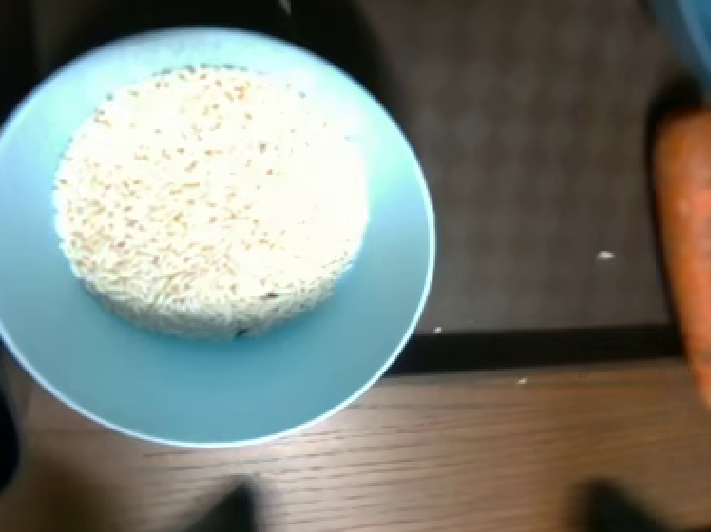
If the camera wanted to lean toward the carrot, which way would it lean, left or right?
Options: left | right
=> right
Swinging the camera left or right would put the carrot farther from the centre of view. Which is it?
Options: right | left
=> left
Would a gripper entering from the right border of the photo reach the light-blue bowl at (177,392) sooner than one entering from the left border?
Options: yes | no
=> no
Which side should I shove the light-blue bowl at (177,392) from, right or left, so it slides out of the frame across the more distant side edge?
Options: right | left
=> left
